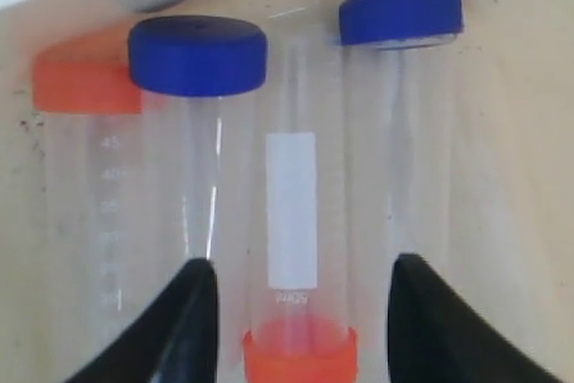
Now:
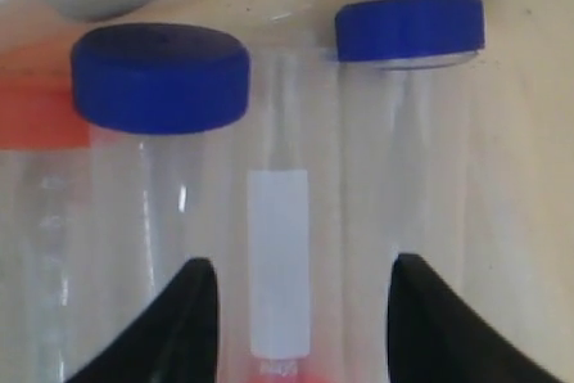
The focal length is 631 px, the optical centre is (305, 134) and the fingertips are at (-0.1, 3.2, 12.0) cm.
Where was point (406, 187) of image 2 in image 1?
[399, 150]
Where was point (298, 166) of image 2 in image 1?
[307, 129]
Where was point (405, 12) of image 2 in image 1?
[394, 2]
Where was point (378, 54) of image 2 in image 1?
[373, 37]
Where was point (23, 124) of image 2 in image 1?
[90, 93]
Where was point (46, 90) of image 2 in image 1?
[108, 67]
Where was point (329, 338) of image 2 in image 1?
[335, 281]
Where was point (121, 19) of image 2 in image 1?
[167, 12]
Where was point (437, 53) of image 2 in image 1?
[418, 34]
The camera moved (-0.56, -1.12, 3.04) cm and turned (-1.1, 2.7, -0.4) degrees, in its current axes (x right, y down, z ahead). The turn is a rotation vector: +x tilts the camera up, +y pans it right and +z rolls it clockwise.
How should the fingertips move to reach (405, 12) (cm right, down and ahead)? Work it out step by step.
Match in image 1: (394, 2)
Lens distortion: small
Without the rotation = (394, 2) rotated by (1.1, -2.7, 0.4) degrees = (365, -9)
Shift in x = 365 - 405 = -40 px
Pixels from centre = 365 - 305 = 60 px
Depth = (focal length * move right - pixels from centre * move ahead) / shift = (631 * (-0.56) - 60 * 3.04) / (-40) = (-353.36 - 182.4) / (-40) = -535.76 / (-40) = 13.4 cm
Right of the camera = (x - centre x) * depth / focal length = (405 - 305) * 13.4 / 631 = 2.1 cm
Down from the camera = (y - centre y) * depth / focal length = (12 - 134) * 13.4 / 631 = -2.6 cm
From the fingertips = (right, down, depth) - fingertips = (2.1, -2.6, 13.4) - (-0.1, 3.2, 12.0) = (2.2, -5.8, 1.4) cm
Between the fingers? no
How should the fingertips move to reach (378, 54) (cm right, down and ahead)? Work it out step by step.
Match in image 1: (373, 37)
Lens distortion: small
Without the rotation = (373, 37) rotated by (1.1, -2.7, 0.4) degrees = (344, 25)
Shift in x = 344 - 378 = -34 px
Pixels from centre = 344 - 305 = 39 px
Depth = (focal length * move right - pixels from centre * move ahead) / shift = (631 * (-0.56) - 39 * 3.04) / (-34) = (-353.36 - 118.56) / (-34) = -471.92 / (-34) = 13.9 cm
Right of the camera = (x - centre x) * depth / focal length = (378 - 305) * 13.9 / 631 = 1.6 cm
Down from the camera = (y - centre y) * depth / focal length = (54 - 134) * 13.9 / 631 = -1.8 cm
From the fingertips = (right, down, depth) - fingertips = (1.6, -1.8, 13.9) - (-0.1, 3.2, 12.0) = (1.7, -5.0, 1.9) cm
Between the fingers? no
